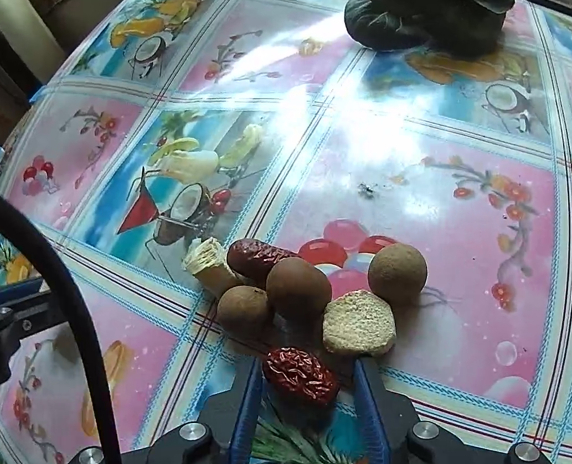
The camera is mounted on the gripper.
Looking at this photo, what's the depth of the point at (161,328)? Round it. Answer: approx. 6 inches
From the camera's point of view, which is nearer: the point at (491,376) or the point at (112,250)? Answer: the point at (491,376)
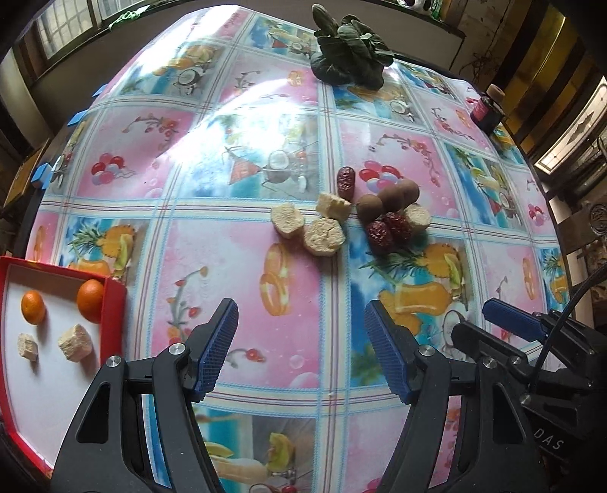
Looking at this photo, what's the depth of the point at (374,309)? Round it. Answer: approx. 4 inches
From the camera's point of view, which is nearer: the point at (292,409) or the point at (275,63)? Answer: the point at (292,409)
